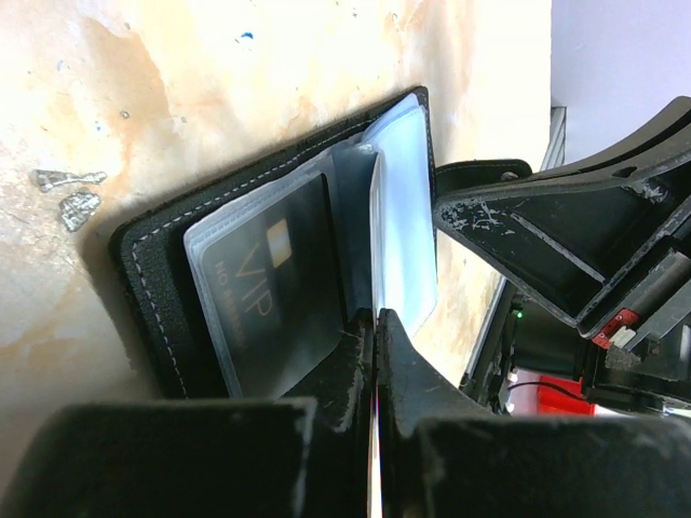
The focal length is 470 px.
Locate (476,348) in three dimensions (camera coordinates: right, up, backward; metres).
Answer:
(0.101, -0.068, -0.352)

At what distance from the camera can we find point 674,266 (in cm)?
16.7

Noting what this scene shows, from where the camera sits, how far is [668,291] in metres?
0.172

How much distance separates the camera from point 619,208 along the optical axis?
0.179 meters

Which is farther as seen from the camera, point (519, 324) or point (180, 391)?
point (519, 324)

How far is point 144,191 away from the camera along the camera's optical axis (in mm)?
99

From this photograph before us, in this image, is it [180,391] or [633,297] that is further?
[633,297]

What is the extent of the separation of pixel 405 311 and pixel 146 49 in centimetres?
13.0

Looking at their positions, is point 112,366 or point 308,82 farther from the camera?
point 308,82

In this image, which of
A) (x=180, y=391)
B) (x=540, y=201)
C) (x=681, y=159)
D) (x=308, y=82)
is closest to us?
(x=180, y=391)

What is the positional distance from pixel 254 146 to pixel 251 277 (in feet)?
0.114

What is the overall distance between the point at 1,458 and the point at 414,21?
191 mm

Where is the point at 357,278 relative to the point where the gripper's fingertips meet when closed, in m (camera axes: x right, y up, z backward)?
(-0.005, 0.013, -0.011)

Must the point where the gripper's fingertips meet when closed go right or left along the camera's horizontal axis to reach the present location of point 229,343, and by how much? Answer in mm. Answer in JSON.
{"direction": "left", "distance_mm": 38}

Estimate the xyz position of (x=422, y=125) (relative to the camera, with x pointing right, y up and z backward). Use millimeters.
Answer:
(30, 52, -181)

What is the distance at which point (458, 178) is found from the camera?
0.705ft

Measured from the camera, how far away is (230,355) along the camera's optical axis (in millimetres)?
115

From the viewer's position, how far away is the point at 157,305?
0.322 ft

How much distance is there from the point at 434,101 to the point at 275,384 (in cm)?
15.3

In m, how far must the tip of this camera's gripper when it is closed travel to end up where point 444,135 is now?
0.127

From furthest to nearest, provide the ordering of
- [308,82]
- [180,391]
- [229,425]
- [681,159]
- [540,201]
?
1. [540,201]
2. [681,159]
3. [308,82]
4. [180,391]
5. [229,425]

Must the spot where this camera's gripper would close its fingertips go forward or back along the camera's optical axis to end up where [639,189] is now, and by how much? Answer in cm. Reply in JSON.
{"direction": "forward", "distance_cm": 2.1}

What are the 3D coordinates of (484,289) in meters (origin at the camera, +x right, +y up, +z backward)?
(0.106, -0.024, -0.350)

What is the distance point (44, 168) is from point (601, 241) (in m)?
0.188

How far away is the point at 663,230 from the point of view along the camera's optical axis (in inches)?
6.61

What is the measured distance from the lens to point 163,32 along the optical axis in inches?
3.83

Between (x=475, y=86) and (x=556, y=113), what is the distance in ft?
1.154
